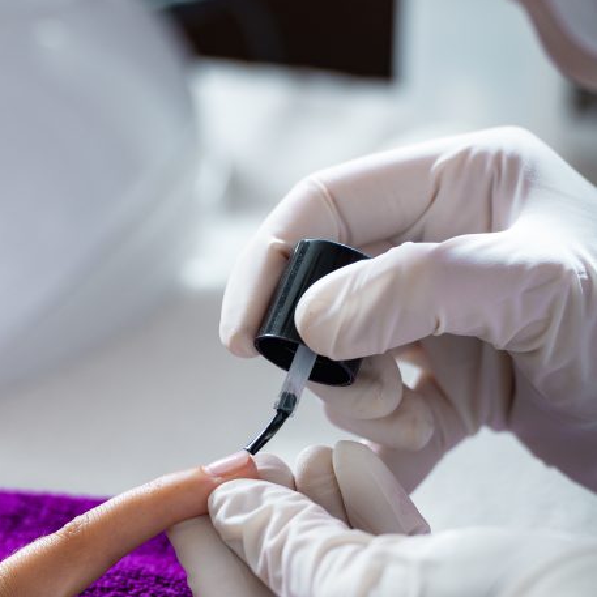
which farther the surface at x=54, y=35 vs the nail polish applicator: The surface at x=54, y=35
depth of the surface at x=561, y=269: 544 millimetres
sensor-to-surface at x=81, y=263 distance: 779 millimetres
